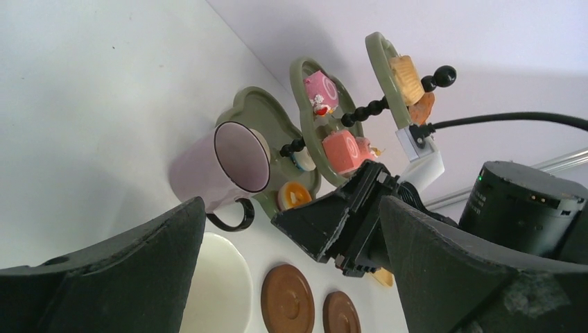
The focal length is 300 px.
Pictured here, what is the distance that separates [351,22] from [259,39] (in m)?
0.194

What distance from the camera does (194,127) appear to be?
42.0cm

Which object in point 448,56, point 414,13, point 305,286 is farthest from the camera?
point 448,56

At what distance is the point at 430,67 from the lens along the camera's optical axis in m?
0.663

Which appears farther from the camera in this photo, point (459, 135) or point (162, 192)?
point (459, 135)

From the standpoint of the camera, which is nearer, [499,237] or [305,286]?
[499,237]

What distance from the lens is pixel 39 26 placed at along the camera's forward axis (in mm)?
296

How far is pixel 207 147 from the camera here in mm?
311

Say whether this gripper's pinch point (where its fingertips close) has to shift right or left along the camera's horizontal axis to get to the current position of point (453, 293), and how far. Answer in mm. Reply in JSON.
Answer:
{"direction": "right", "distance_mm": 45}

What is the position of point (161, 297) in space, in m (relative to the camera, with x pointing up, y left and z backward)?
(-0.044, 0.045, -0.100)

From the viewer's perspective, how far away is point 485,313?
0.068 metres

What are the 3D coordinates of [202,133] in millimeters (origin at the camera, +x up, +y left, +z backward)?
(49, 134, -429)

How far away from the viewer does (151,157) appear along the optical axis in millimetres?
343

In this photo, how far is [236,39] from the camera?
2.051ft

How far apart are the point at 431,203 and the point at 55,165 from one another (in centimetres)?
103.5

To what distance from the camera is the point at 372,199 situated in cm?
25.5

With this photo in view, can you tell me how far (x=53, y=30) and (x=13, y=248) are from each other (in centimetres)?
22.5

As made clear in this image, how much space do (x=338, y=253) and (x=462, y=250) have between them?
0.191 metres

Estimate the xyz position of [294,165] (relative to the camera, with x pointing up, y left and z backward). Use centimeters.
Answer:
(0.4, 0.2, -59.3)

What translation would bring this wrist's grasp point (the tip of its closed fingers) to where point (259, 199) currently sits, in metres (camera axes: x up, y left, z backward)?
(-0.032, 0.054, -0.316)

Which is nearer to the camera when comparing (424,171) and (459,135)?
(424,171)

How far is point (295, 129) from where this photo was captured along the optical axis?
0.644m

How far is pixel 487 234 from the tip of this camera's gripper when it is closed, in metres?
0.133

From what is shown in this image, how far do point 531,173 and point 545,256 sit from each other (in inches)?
2.07

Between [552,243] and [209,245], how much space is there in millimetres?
228

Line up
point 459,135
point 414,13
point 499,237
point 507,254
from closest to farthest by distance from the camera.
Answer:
point 507,254 → point 499,237 → point 414,13 → point 459,135

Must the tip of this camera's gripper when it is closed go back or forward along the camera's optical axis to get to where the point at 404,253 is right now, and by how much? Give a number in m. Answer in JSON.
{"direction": "back", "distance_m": 0.033}
